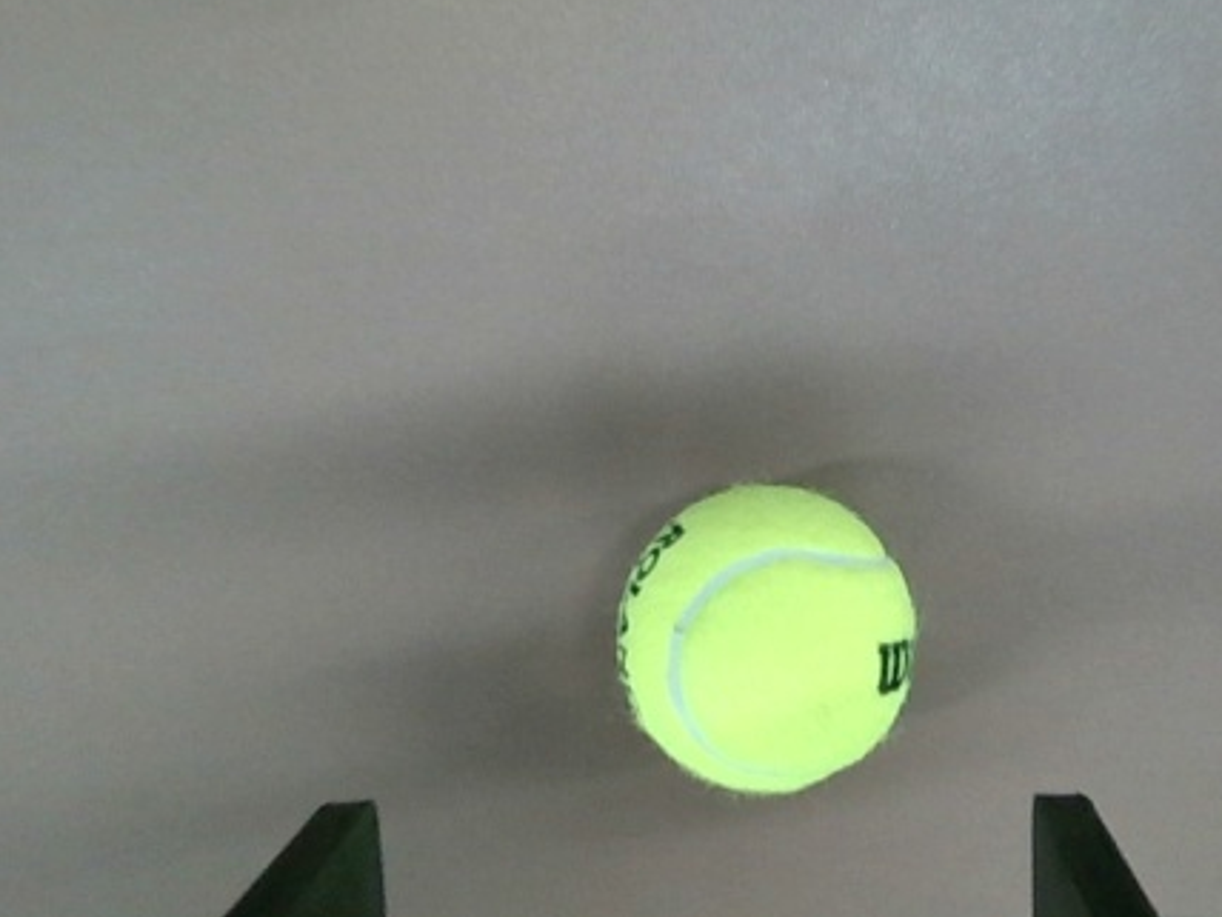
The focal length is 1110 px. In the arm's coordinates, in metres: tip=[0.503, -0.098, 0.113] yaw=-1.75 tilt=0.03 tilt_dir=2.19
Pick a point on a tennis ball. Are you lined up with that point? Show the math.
Tennis ball: at (763, 627)
Going straight down, the gripper lands at: (730, 666)
Error right in the picture ≈ 0.007 m
Error up in the picture ≈ 0.008 m
Picture right, in the arm's axes = (cos(yaw), sin(yaw)) = (cos(-1.75), sin(-1.75)) = (-0.178, -0.984)
Picture up, in the arm's axes = (-sin(yaw), cos(yaw)) = (0.984, -0.178)
Move = error right * picture right + error up * picture up = 0.007 * (-0.178, -0.984) + 0.008 * (0.984, -0.178) = (0.007, -0.008) m
New position = tip + move = (0.503, -0.098) + (0.007, -0.008) = (0.510, -0.106) m
Distance to move = sqrt(0.007^2 + (-0.008)^2) = 0.011 m
Lined up (within 0.02 m)? 0.011 < 0.02, so yes
